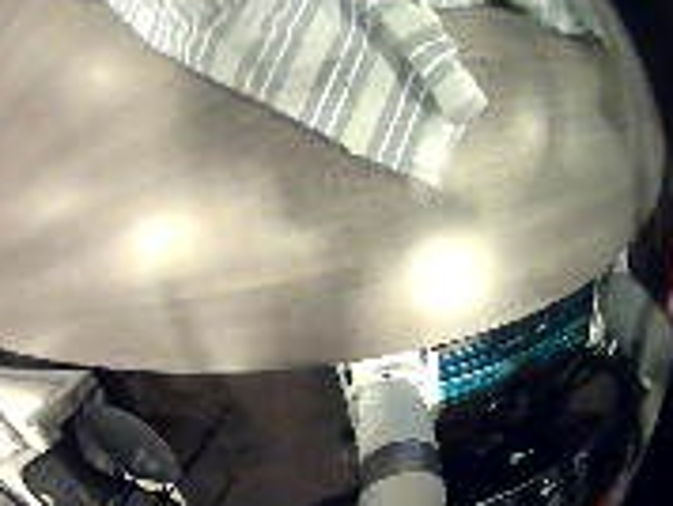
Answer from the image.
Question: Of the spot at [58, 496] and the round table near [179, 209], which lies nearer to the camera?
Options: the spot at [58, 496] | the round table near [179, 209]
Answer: the round table near [179, 209]

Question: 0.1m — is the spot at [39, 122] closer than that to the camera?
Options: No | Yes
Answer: No

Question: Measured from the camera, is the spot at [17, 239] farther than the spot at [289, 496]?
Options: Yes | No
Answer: No

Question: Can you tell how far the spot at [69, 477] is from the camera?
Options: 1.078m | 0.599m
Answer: 0.599m

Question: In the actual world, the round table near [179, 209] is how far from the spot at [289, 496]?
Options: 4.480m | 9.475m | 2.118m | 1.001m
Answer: 2.118m

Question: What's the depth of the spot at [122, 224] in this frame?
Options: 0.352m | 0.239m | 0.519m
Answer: 0.239m

